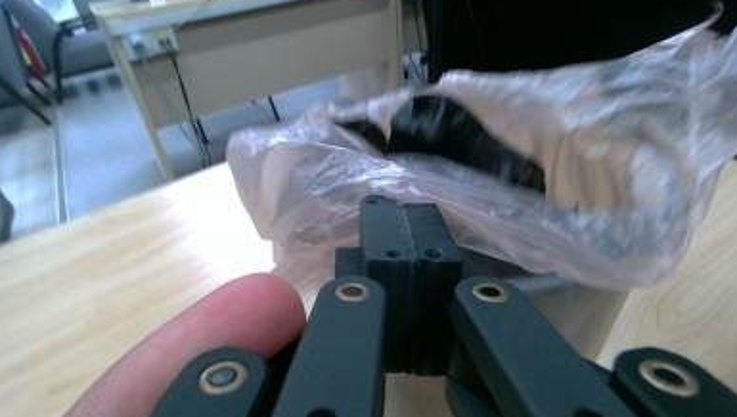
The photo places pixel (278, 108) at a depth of 8 ft.
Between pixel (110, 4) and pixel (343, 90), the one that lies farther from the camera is pixel (343, 90).
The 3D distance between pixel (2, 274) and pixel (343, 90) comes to 8 ft.
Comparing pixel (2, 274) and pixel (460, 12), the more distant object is pixel (460, 12).
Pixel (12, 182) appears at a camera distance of 6 ft.
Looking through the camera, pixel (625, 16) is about 4 ft away.
